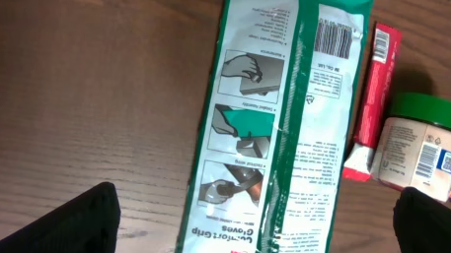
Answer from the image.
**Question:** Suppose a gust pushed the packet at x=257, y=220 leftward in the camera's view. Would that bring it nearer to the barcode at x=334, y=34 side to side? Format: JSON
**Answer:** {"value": "no"}

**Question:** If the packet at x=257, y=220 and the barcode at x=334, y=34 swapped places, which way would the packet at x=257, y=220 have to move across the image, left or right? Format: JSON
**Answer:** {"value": "right"}

